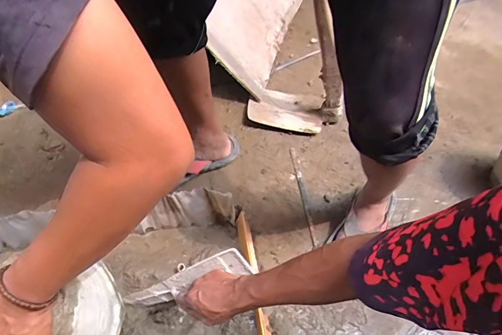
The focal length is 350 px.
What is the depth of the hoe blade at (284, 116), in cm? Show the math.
Opposite edges: (246, 110), (321, 127)
True span ≈ 23.0 cm
Apparent span = √((321 − 246)² + (127 − 110)²) = 77 px
Depth = focal length × true span ÷ apparent span = 350 × 23.0 ÷ 77 = 104.5 cm
